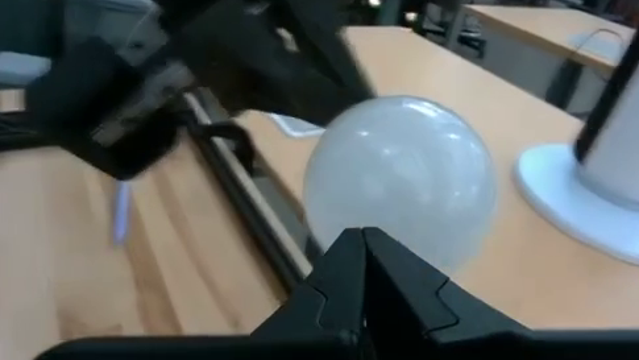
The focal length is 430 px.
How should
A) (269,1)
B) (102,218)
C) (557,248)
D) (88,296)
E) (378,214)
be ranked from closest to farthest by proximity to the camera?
1. (378,214)
2. (269,1)
3. (88,296)
4. (102,218)
5. (557,248)

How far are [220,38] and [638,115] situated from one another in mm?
584

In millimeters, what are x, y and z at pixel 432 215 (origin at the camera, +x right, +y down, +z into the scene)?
(31, 10, 116)

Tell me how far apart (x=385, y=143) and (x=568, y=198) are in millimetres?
603

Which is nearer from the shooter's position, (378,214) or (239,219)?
(378,214)

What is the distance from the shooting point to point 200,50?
0.542 ft

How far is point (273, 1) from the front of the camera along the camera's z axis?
17.6cm

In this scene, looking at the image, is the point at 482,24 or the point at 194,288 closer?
the point at 194,288

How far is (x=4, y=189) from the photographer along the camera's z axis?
1.630ft

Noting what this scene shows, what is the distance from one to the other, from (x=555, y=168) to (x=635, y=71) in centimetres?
19.1

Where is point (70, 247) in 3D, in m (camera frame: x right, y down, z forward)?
(-0.252, 0.068, 0.443)

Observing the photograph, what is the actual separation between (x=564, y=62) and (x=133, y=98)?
5.235 ft

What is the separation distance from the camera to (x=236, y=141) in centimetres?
62.4

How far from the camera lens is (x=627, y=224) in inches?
22.82

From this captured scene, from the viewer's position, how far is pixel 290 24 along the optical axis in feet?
0.57

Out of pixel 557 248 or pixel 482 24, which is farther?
pixel 482 24

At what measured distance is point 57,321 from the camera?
37.6 centimetres

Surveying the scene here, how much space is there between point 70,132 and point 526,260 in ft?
1.69

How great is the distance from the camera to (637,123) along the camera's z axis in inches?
21.37

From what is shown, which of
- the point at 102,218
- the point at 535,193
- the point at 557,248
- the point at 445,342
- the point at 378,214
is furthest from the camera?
the point at 535,193

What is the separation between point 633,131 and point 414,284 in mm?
620

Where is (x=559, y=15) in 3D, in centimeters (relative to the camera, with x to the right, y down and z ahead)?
(96.5, -66.2, 169.3)

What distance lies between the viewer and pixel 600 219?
1.909ft
